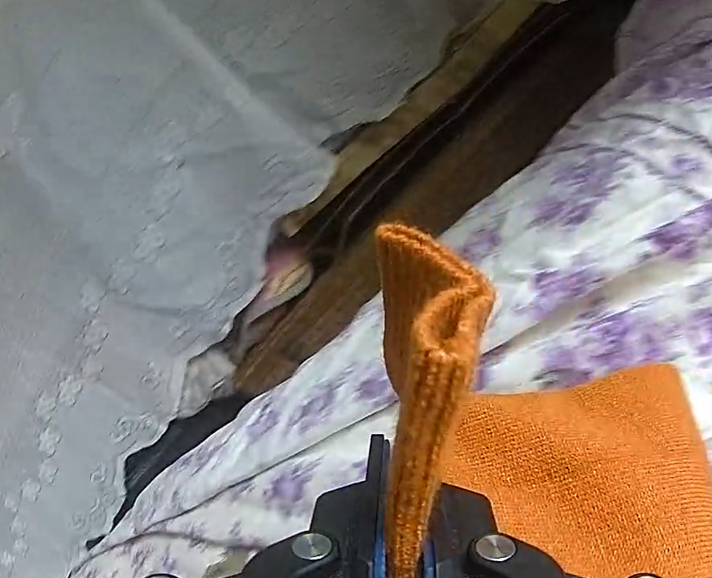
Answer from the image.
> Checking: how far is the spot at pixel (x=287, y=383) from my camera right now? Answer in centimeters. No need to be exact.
Approx. 42 centimeters.
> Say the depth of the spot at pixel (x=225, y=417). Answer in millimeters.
Approx. 659 millimeters.
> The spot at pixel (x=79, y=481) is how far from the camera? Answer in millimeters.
Approx. 671 millimeters.
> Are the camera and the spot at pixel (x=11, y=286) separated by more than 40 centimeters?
Yes.
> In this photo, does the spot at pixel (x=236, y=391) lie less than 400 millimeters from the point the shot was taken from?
No.
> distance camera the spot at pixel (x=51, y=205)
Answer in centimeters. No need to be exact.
Approx. 55 centimeters.
